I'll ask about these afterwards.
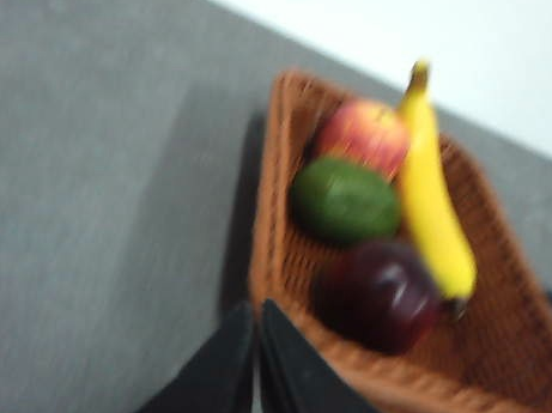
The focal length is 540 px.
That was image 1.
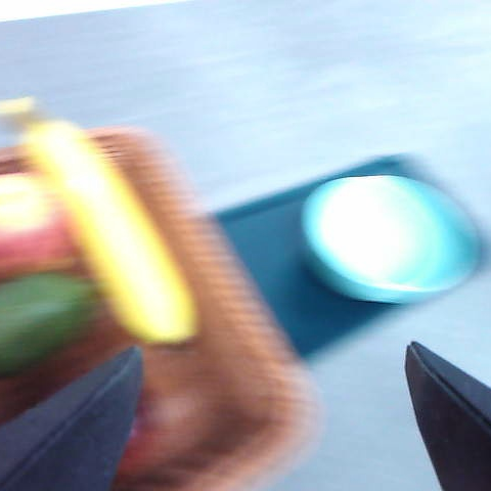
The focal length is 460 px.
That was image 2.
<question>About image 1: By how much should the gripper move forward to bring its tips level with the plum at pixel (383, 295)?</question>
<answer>roughly 13.7 cm</answer>
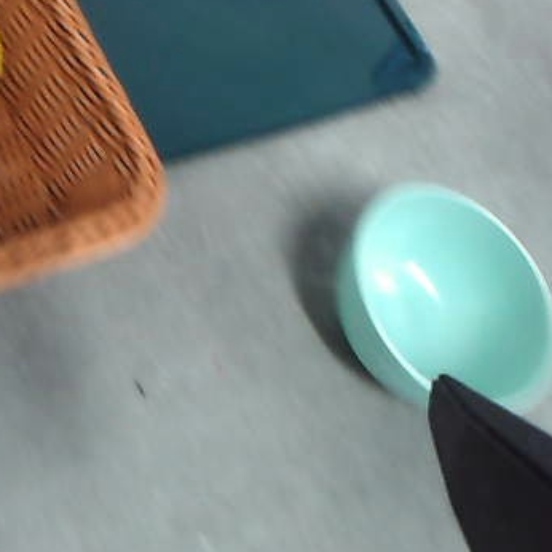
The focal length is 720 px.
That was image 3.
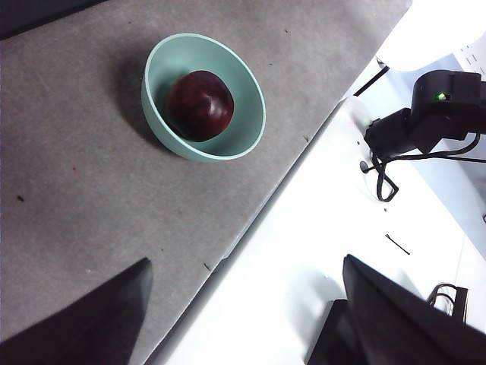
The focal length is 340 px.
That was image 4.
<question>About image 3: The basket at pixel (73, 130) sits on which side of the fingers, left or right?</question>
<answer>left</answer>
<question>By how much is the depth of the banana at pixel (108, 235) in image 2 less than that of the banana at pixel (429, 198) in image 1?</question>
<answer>7.1 cm</answer>
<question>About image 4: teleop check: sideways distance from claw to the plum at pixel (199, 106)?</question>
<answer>left by 4.4 cm</answer>
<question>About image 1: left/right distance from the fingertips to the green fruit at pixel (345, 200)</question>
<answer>right by 5.5 cm</answer>
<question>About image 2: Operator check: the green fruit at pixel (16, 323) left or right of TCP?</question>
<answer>left</answer>
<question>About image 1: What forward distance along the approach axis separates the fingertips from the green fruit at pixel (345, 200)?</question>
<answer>roughly 21.6 cm</answer>
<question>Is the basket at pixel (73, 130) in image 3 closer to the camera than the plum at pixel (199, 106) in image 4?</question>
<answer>no</answer>
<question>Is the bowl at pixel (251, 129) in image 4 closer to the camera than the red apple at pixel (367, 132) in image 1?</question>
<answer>yes</answer>
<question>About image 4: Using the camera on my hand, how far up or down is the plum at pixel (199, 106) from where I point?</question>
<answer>up by 2.9 cm</answer>
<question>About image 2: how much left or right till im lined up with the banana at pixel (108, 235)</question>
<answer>left by 12.0 cm</answer>
